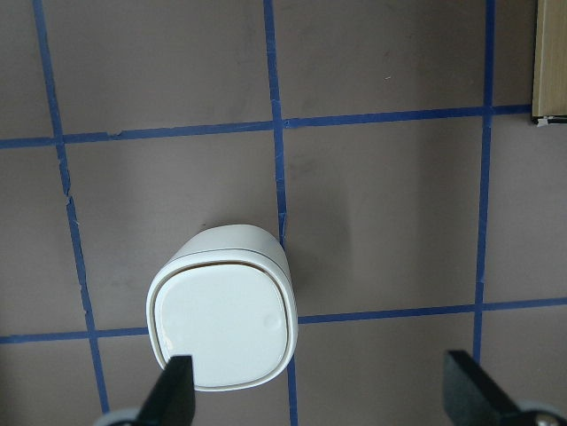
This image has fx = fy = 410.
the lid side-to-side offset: left: 2.7 inches
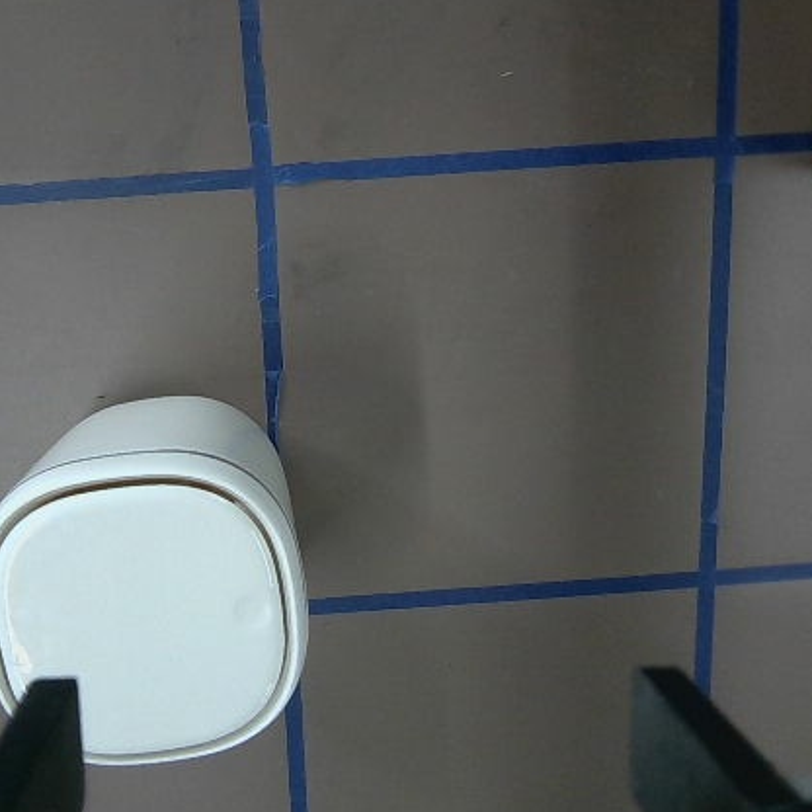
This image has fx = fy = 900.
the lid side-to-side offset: left: 2.7 inches
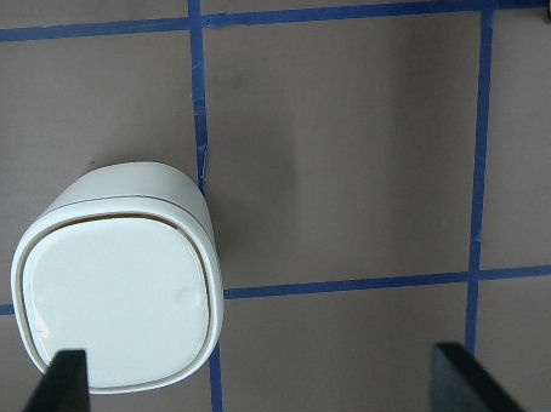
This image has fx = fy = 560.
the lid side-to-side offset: left: 2.9 inches
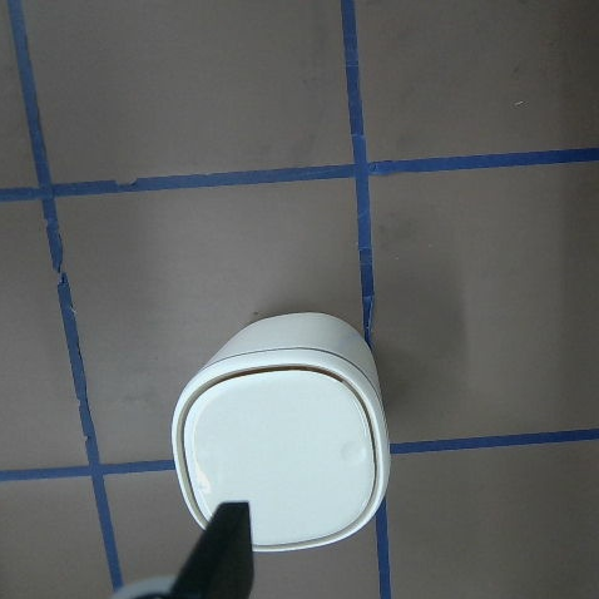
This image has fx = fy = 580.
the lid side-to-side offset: left: 3.0 inches
